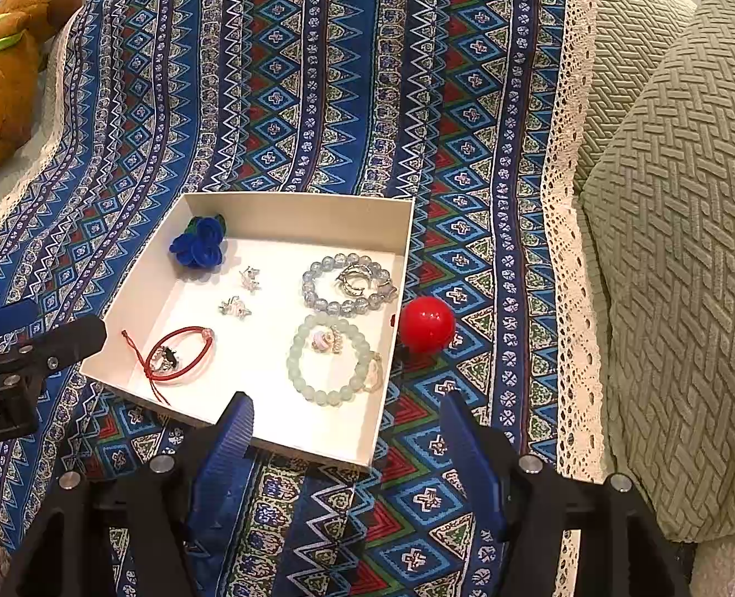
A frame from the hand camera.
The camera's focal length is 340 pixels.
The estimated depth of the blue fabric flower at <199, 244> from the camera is 0.25 metres.
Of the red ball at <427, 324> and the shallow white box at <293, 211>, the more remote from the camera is the shallow white box.
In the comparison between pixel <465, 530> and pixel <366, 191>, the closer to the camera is pixel <465, 530>.
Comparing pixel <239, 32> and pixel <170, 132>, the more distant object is pixel <170, 132>.
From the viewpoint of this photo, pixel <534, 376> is 0.21 metres away.
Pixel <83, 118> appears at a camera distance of 0.33 metres.
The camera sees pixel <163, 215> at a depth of 0.32 metres.
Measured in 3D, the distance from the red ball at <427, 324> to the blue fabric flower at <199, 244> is 0.19 metres.
